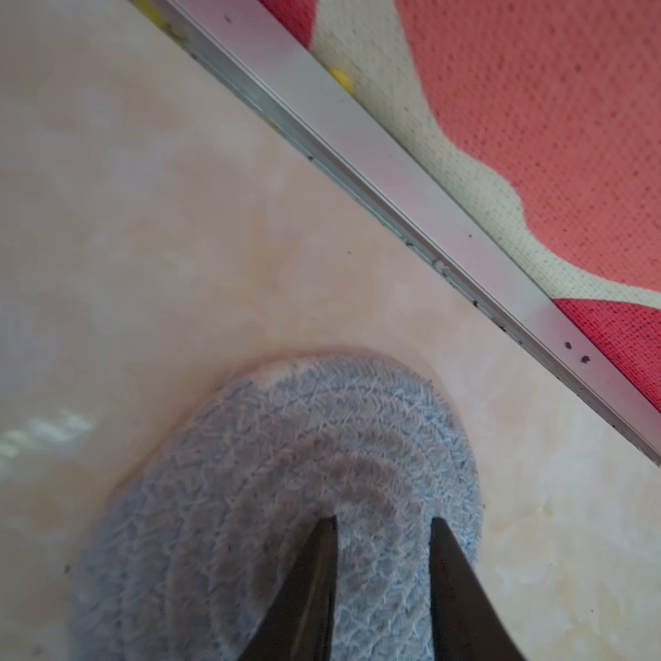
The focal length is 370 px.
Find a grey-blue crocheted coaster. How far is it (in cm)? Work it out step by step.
Pixel: (318, 437)
Edges: (107, 507), (481, 507)
Apparent size = 481 - 107 = 374 px
Real size ≈ 11.0 cm
Depth = focal length * real size / apparent size = 370 * 11.0 / 374 = 10.9 cm
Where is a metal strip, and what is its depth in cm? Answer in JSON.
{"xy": [233, 35], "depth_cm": 11.0}
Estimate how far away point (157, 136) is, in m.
0.09
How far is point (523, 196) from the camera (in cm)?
14.1
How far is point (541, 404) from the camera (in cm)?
15.1
